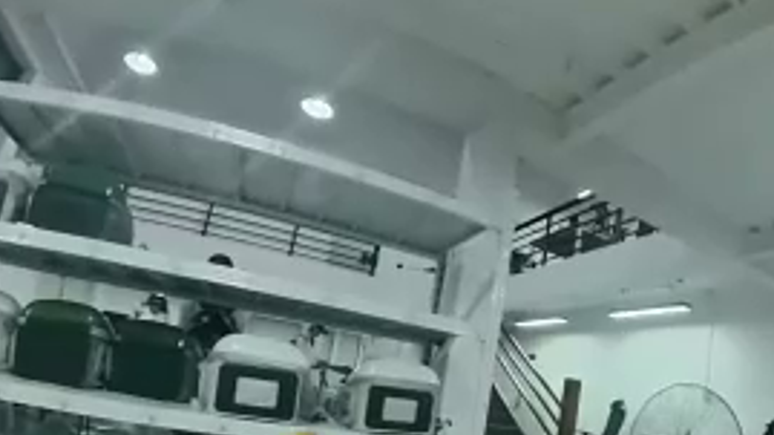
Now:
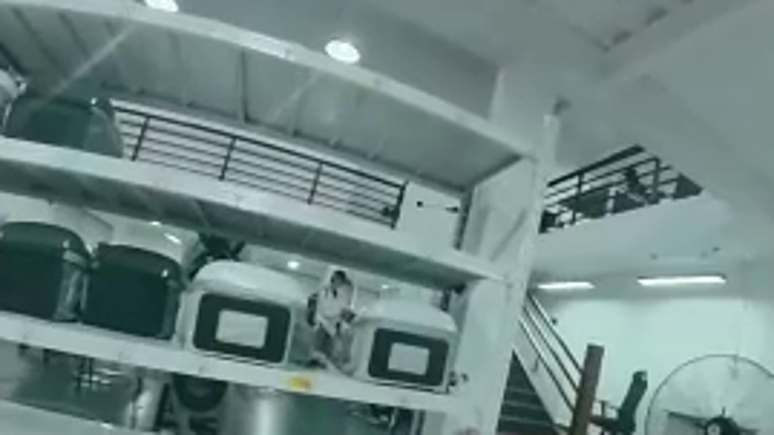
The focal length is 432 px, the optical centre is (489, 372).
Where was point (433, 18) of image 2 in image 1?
[403, 96]
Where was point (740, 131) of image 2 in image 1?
[689, 174]
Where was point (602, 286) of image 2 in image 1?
[576, 321]
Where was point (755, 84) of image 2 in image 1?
[698, 134]
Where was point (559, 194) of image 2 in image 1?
[529, 236]
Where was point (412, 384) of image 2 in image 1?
[403, 432]
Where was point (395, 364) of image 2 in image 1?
[388, 415]
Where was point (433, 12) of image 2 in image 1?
[402, 90]
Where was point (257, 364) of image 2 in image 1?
[269, 422]
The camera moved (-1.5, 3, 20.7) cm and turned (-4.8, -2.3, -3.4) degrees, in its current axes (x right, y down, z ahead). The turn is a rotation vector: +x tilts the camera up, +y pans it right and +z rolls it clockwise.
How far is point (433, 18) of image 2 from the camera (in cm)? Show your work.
In image 1: (403, 96)
Lens distortion: too large to triangulate
Depth ≈ 167.2 cm
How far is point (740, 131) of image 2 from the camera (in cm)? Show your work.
In image 1: (689, 174)
Lens distortion: too large to triangulate
Depth ≈ 238.1 cm
